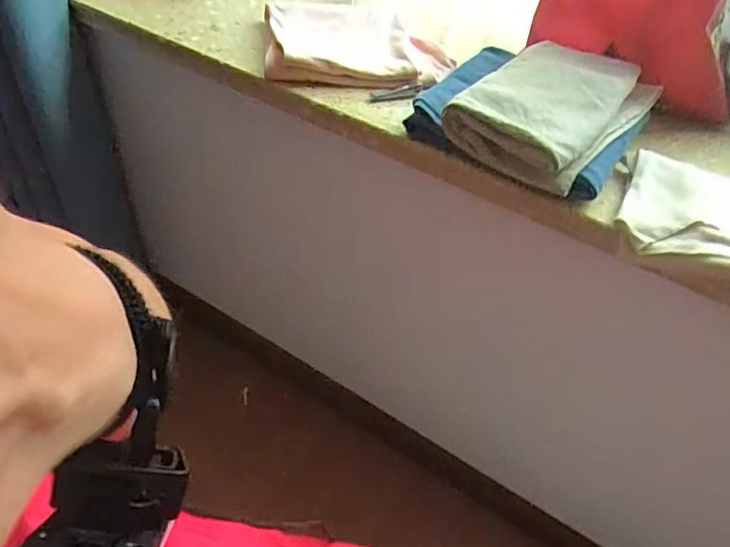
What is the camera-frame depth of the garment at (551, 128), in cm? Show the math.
Edges: (610, 57), (496, 171)
Physical size parallel to the image plane ≈ 19.3 cm
Apparent size = √((610 - 496)² + (171 - 57)²) = 161 px
Focal length ≈ 580 px
Depth = focal length · physical size / apparent size = 580 · 19.3 / 161 = 69.5 cm
